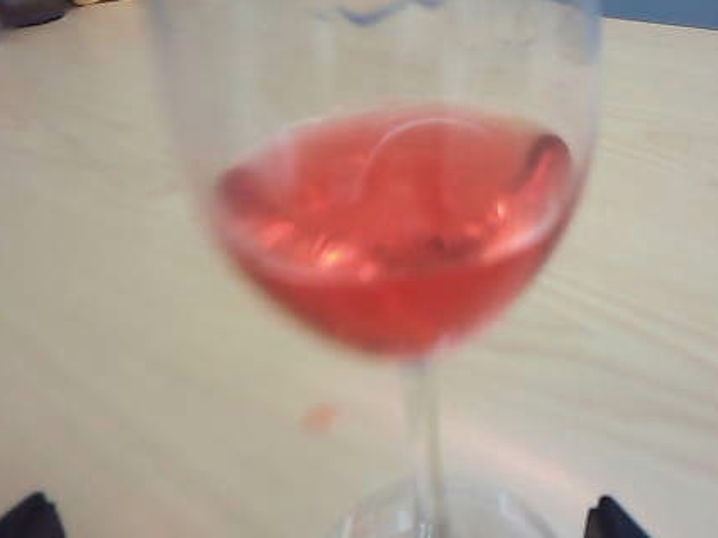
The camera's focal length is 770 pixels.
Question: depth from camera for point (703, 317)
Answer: 293 mm

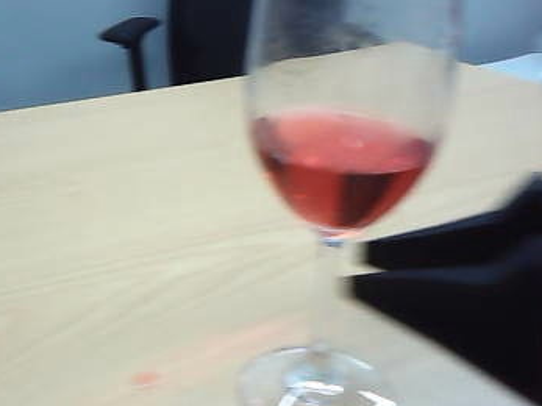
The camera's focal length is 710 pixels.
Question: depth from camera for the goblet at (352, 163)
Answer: 260 mm

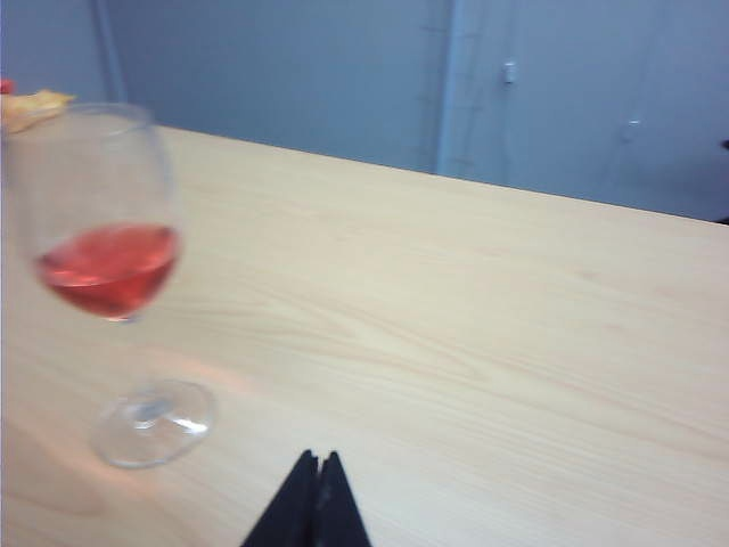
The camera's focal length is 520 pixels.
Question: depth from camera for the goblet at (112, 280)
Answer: 252 mm

